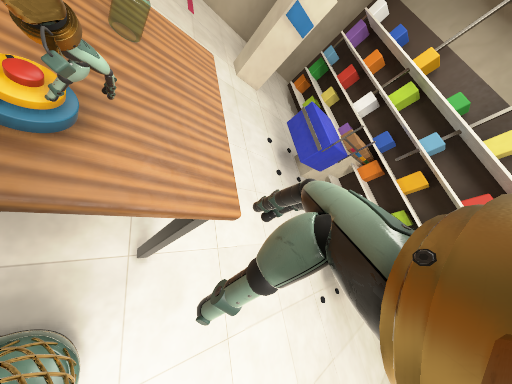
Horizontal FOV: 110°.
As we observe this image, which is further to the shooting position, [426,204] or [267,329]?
[426,204]

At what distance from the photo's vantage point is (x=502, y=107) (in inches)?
89.48

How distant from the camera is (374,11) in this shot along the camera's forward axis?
3.276 metres

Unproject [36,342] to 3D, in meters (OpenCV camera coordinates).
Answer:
(-0.678, 0.465, 0.555)

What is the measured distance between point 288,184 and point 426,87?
247.1 centimetres

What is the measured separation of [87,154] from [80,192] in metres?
0.086

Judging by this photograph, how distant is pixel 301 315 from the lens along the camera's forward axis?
177.5 centimetres

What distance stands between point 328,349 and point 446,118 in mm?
3434

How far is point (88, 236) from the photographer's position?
3.119 ft

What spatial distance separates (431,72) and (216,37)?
3558 mm

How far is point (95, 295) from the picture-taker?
0.880 m

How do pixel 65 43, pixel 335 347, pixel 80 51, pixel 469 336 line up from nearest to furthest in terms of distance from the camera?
pixel 469 336, pixel 65 43, pixel 80 51, pixel 335 347

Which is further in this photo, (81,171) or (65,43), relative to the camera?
(81,171)

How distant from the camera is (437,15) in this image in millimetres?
3272

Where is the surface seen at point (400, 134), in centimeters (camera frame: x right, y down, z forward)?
(240.0, -95.5, 298.4)

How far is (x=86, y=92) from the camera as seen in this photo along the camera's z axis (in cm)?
41.8

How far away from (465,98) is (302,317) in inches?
131.88

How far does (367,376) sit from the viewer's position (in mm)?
2095

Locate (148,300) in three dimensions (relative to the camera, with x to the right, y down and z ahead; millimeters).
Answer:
(-605, 611, 1011)

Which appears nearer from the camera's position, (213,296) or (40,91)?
(213,296)

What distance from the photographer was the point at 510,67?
102.31 inches

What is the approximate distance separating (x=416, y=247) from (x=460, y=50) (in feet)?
16.624

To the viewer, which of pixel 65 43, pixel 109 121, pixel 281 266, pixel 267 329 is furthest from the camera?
pixel 267 329
